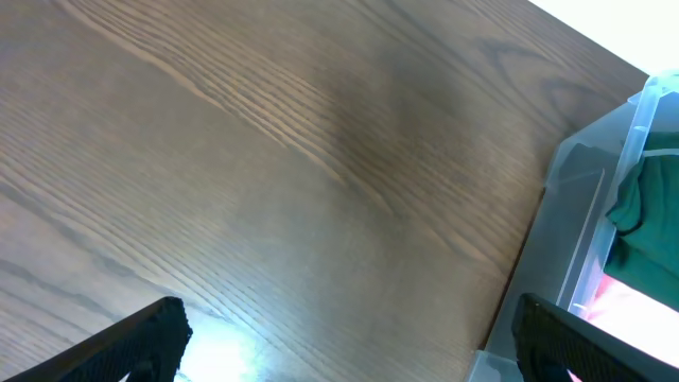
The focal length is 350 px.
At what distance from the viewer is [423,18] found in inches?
17.05

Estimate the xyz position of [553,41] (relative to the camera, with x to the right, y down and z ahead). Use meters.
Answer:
(0.281, -0.198, 0.452)

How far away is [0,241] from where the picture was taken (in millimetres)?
331

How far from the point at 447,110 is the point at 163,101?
324 millimetres

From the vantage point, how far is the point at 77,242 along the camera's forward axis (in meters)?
0.34

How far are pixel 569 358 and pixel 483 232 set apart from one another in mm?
340

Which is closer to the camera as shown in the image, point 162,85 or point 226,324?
point 226,324

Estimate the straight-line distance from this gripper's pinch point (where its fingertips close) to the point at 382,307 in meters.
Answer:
0.29

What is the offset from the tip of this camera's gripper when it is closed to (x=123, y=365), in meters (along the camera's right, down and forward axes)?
(-0.044, 0.002, -0.025)

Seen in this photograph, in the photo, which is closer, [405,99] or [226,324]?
[226,324]

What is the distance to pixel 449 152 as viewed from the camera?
40.4 cm

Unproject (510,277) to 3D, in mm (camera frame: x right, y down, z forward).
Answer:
(191, 97, 386)

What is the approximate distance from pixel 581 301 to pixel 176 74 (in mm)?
439

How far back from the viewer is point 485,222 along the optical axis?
1.295 ft

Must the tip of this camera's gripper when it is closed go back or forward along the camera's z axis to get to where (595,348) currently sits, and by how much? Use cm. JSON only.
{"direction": "back", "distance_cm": 3.1}

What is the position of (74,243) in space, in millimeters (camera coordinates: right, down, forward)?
(-265, 52, 339)

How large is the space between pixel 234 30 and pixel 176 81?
3.54 inches

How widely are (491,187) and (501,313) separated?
0.464ft

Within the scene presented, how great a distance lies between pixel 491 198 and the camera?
1.314 ft

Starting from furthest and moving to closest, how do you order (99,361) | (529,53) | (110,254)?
(529,53)
(110,254)
(99,361)

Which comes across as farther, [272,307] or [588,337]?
[272,307]

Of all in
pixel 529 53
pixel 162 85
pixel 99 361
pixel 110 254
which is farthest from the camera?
pixel 529 53

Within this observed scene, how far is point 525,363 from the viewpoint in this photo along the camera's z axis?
0.09m

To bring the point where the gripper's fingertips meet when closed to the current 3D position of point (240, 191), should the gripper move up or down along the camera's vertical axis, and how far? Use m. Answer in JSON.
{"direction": "up", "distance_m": 0.034}

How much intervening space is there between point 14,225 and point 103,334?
0.38 metres

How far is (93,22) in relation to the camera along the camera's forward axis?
38.0 centimetres

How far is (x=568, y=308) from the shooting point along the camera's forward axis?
25.8cm
